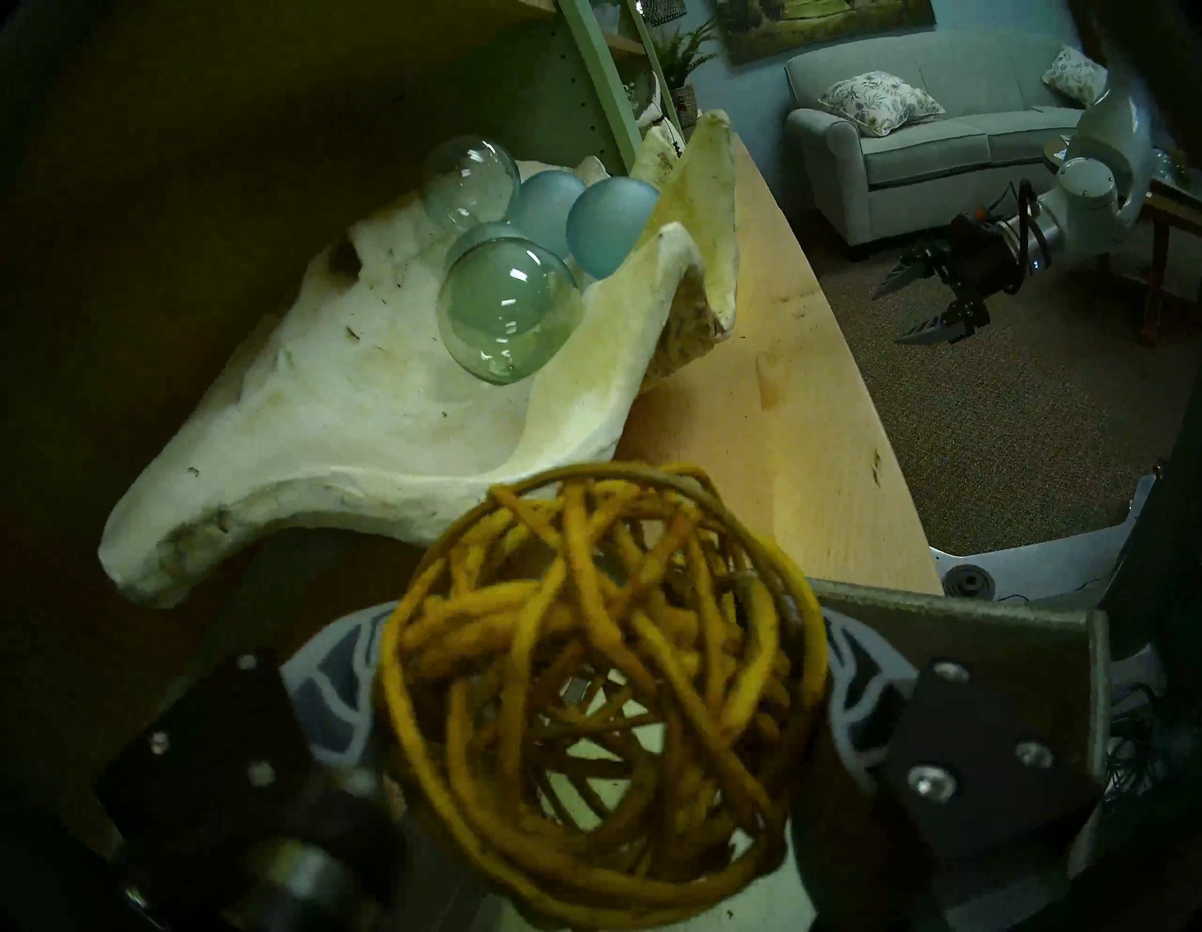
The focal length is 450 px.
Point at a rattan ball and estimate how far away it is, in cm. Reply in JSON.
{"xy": [603, 661], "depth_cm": 7.7}
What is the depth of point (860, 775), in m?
0.054
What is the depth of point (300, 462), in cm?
22.8
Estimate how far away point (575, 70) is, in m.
0.496
